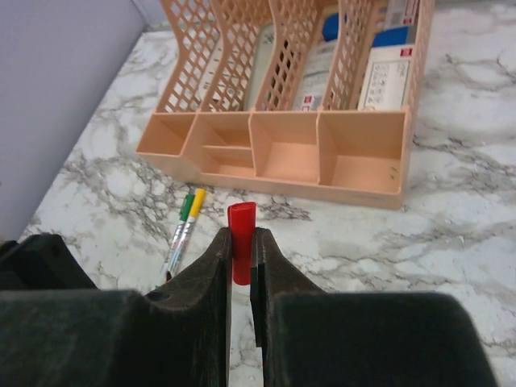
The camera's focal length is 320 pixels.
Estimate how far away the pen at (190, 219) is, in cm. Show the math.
Physical size ≈ 12.3 cm
Opposite edges: (170, 274), (202, 189)
Size in pixels = √((202 − 170)² + (274 − 189)²) = 91 px
Depth = focal length × physical size / size in pixels = 320 × 12.3 / 91 = 43.3 cm
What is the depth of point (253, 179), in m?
0.38
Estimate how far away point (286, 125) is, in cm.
36.0
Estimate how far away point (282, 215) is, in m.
0.39
